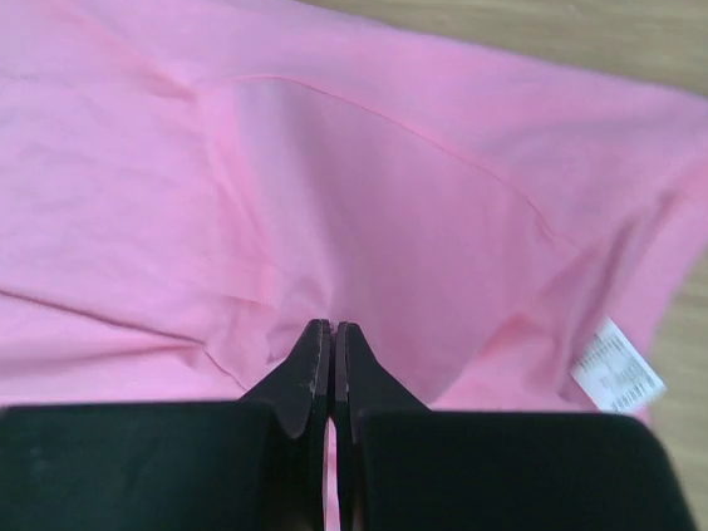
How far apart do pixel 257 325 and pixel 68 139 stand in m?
0.160

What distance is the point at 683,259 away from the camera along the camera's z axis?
23.0cm

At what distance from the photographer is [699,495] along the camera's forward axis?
0.760 feet

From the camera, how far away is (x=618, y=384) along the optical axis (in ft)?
0.763

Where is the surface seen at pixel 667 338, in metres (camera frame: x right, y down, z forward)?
(0.148, 0.034, 0.232)

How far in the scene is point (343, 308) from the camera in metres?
0.248

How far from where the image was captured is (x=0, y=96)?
295 millimetres

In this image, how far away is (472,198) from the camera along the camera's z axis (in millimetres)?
248

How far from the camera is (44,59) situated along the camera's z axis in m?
0.289

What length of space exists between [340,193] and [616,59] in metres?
0.145

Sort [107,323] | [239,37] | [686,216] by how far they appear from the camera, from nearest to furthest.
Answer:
[686,216]
[239,37]
[107,323]

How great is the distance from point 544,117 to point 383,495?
0.794 ft

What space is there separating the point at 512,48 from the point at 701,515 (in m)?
0.240

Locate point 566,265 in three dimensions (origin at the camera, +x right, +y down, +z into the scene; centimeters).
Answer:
(10.3, 0.0, 23.9)

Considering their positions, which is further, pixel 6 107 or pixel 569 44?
pixel 6 107

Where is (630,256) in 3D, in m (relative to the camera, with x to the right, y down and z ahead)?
(0.131, -0.004, 0.234)

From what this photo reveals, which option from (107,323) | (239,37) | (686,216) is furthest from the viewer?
(107,323)

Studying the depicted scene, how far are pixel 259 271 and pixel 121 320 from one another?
93 mm

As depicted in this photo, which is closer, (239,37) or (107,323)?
(239,37)

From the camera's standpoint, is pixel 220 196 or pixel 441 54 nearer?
pixel 441 54

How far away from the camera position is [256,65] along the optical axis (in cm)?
26.4

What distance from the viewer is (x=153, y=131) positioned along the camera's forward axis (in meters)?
0.277
